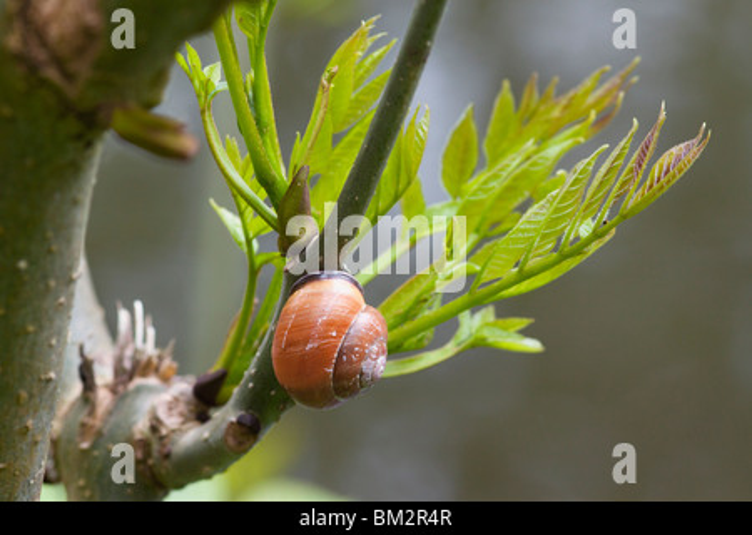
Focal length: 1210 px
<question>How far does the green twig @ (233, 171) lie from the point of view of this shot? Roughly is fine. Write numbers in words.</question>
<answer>eighteen centimetres</answer>
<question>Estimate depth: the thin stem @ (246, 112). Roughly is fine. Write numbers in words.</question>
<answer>eighteen centimetres</answer>
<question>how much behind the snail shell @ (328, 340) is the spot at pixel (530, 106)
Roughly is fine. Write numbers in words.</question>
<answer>five centimetres</answer>
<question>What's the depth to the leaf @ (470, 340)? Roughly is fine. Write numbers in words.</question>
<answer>twenty-one centimetres</answer>
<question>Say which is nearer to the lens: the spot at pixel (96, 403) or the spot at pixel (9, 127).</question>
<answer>the spot at pixel (9, 127)</answer>
